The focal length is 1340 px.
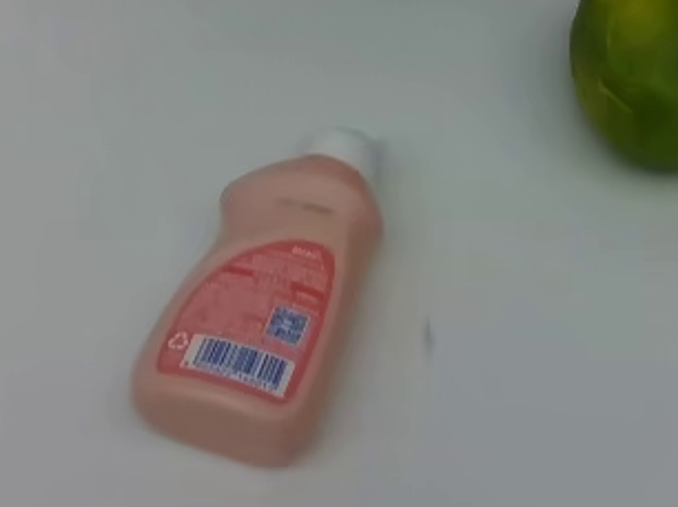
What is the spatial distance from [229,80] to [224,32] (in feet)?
0.08

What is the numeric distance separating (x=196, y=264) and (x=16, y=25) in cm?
12.9

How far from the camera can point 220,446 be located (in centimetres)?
39.4

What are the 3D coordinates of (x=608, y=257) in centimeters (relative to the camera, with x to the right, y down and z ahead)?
(8.8, 0.1, 43.6)

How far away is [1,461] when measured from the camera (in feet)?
1.31

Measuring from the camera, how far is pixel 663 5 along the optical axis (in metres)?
0.41

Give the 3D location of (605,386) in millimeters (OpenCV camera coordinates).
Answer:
(81, 40, 410)

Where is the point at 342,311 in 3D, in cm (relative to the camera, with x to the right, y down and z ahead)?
(0.1, 1.7, 39.9)

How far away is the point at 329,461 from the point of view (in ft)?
1.30

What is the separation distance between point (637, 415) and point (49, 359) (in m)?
0.18

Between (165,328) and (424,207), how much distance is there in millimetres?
102

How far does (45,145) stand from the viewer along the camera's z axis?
1.528 ft

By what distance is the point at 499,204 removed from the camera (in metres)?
0.45

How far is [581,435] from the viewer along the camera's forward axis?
40.1 centimetres

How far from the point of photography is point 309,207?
412mm

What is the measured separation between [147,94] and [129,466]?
0.470 ft

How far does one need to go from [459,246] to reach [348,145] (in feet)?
0.16

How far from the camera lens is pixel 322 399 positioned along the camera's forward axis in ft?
1.28
